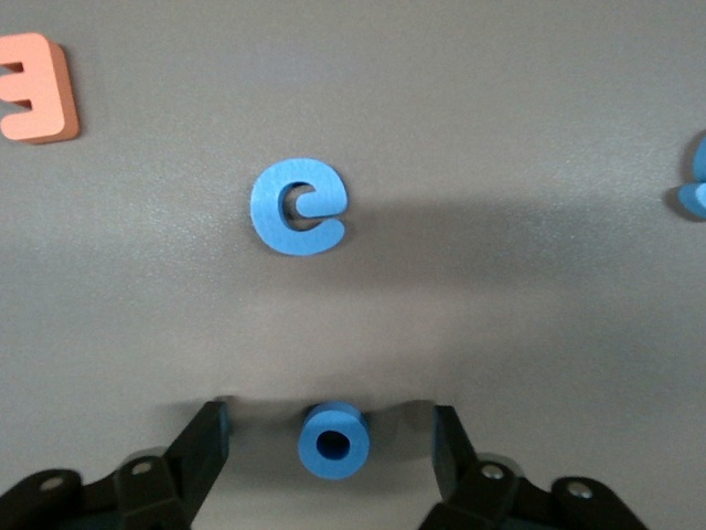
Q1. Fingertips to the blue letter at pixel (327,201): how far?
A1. I'd put it at 88 mm.

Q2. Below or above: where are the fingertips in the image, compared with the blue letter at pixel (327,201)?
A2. In the image, the fingertips are below the blue letter at pixel (327,201).

